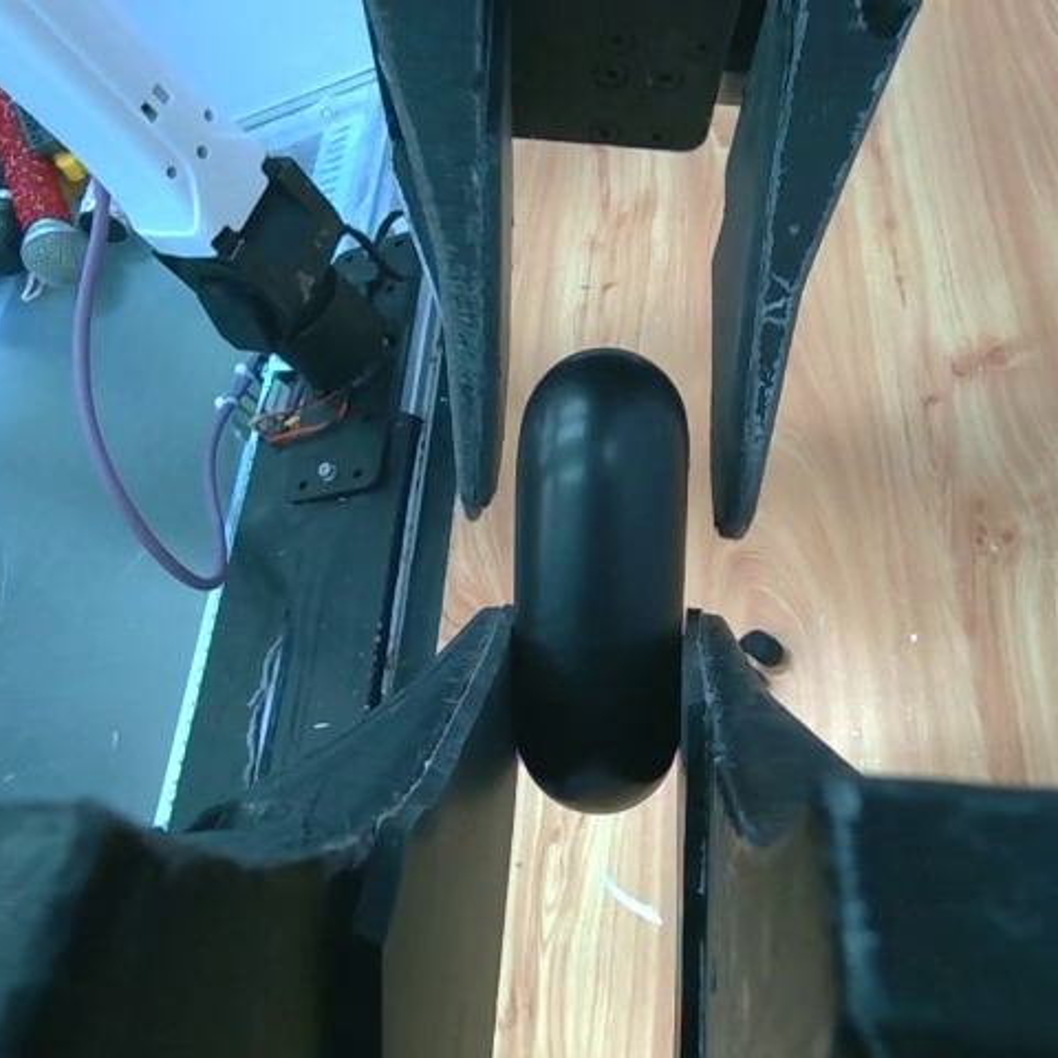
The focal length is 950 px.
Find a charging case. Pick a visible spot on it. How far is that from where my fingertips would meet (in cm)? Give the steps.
Where the fingertips would meet: pixel (587, 638), depth: about 14.9 cm
Charging case: pixel (600, 497), depth: about 12.6 cm
Ahead = object depth - fingertip depth = 12.6 - 14.9 = -2.3 cm
Right of the fingertips: about 0.3 cm
Down from the fingertips: about -2.2 cm
Total distance = sqrt(ahead^2 + right^2 + down^2) = sqrt((-2.3)^2 + 0.3^2 + (-2.2)^2) = 3.2 cm
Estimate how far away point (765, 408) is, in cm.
14.6
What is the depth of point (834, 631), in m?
0.41
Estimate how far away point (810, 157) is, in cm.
13.4
